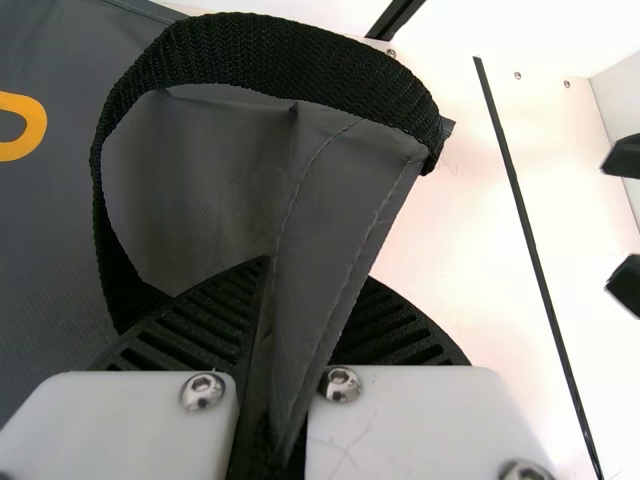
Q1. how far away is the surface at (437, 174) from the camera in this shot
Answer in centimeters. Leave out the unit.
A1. 49.0

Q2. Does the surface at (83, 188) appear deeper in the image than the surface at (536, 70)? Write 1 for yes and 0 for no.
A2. 0

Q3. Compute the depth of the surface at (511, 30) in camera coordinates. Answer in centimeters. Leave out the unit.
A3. 53.7

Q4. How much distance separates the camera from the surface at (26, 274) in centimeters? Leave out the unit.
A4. 28.0

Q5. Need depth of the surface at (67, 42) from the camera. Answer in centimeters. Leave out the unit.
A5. 32.9

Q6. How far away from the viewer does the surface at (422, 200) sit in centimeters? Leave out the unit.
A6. 46.8

